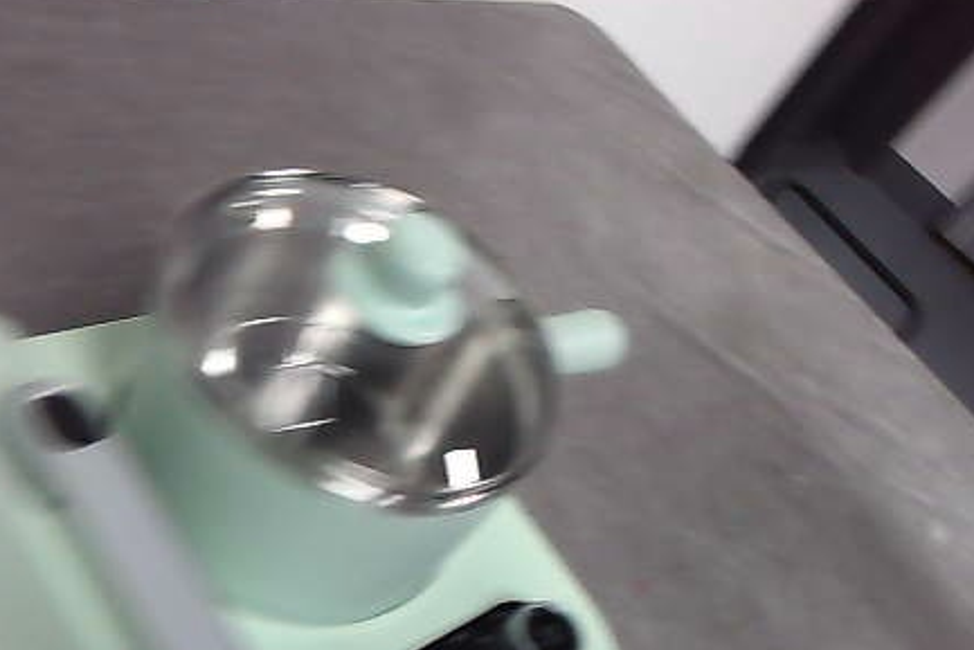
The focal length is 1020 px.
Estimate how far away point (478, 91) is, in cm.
83.2
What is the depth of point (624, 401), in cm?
67.0
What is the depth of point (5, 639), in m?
0.308
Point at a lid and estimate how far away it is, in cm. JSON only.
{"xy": [331, 309], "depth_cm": 36.6}
